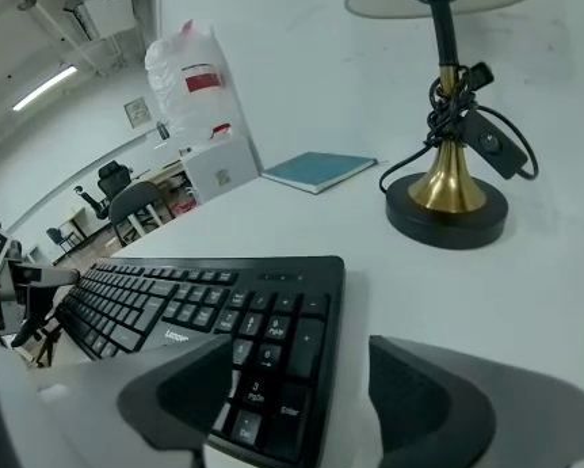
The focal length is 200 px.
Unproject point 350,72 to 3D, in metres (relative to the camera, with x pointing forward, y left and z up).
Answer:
(0.289, -0.098, 0.275)

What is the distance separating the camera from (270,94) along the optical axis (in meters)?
0.52

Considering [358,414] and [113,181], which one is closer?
[358,414]

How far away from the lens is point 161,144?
1.81 m

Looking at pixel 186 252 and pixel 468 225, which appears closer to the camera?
pixel 468 225

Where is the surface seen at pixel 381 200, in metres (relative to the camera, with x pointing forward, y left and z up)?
(0.252, -0.117, 0.044)

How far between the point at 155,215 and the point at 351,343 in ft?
10.10

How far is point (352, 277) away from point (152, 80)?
3.312ft

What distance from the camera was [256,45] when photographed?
17.35 inches

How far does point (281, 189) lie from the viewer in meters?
0.37

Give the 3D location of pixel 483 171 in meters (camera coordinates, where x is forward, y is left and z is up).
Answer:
(0.198, -0.244, 0.080)

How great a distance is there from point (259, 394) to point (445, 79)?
0.25 meters

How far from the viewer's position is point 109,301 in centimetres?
14.3

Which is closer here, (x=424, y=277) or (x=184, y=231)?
(x=424, y=277)

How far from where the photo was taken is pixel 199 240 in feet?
0.99

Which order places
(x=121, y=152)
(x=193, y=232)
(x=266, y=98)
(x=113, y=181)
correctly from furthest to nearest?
(x=121, y=152) → (x=113, y=181) → (x=266, y=98) → (x=193, y=232)

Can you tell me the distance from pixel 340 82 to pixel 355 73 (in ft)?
0.13

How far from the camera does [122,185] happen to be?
8.614 feet

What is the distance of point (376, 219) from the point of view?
0.23 m

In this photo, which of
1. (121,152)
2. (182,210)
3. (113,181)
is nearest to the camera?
(182,210)

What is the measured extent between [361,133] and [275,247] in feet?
0.89

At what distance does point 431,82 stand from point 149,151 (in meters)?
5.31

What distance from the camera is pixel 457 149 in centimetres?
14.3
